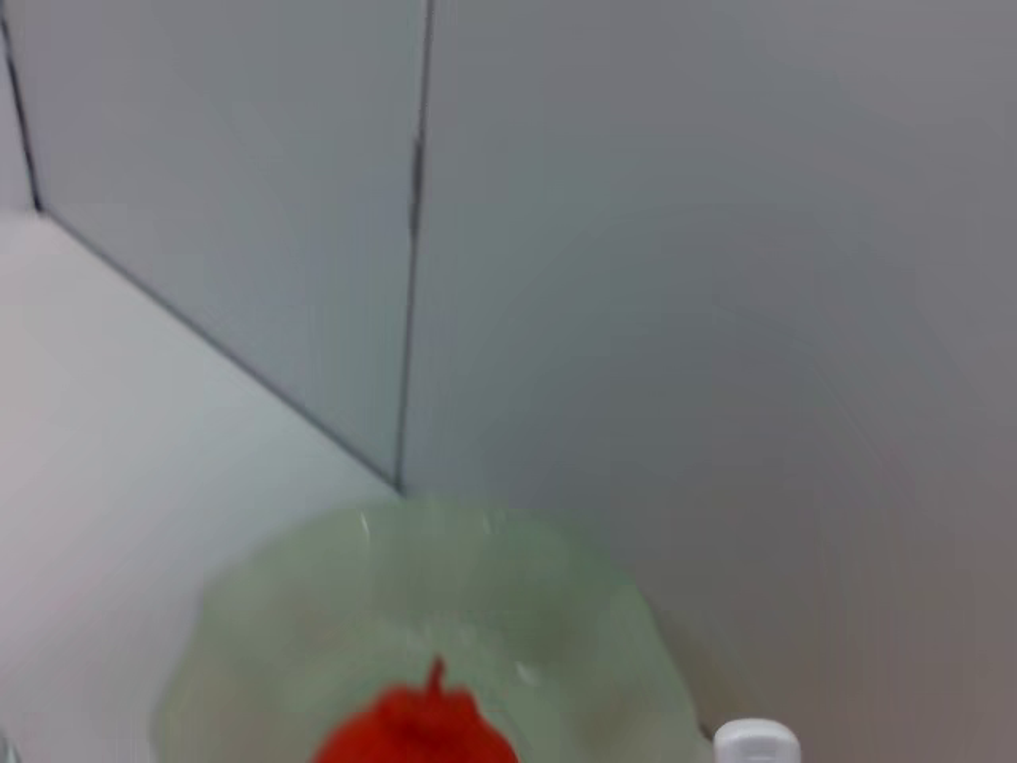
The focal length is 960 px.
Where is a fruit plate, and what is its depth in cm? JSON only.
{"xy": [344, 611], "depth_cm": 46.0}
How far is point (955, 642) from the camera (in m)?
0.353
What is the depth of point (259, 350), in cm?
61.1
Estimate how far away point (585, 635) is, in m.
0.451
